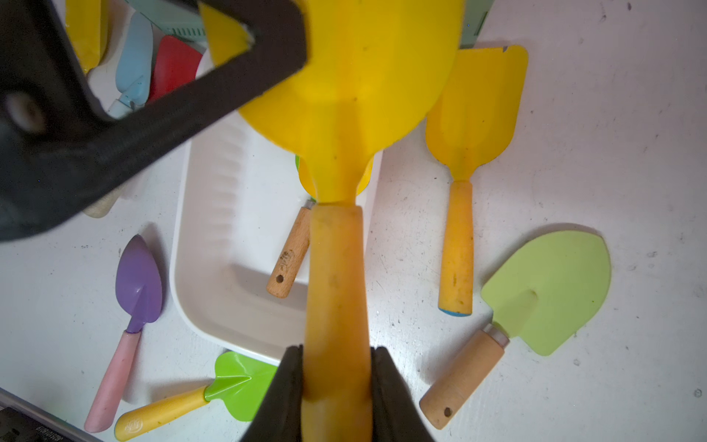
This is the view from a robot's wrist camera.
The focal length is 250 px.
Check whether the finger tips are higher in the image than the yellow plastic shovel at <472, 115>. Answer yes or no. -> no
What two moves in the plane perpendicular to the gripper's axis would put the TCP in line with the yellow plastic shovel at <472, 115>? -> 11.2 centimeters right and 6.8 centimeters up
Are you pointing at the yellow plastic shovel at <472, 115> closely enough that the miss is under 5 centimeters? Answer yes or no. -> no
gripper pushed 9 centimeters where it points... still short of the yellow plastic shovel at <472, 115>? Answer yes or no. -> yes
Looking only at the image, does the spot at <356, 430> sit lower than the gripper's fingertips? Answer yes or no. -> yes
